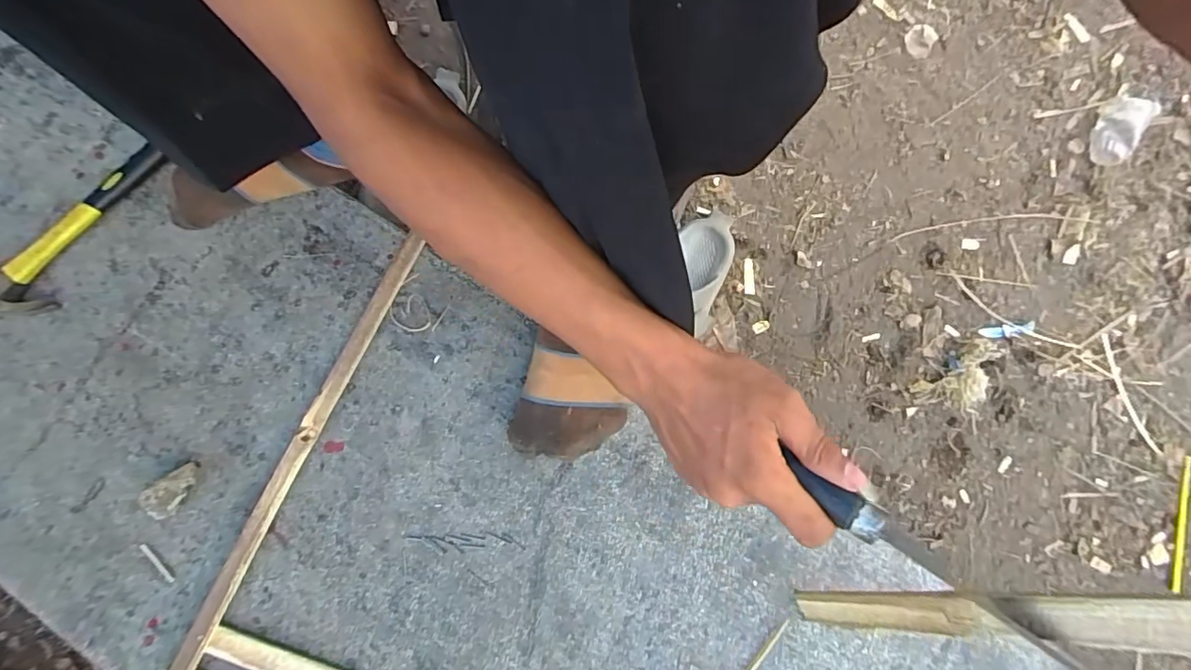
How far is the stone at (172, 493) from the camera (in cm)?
46.5
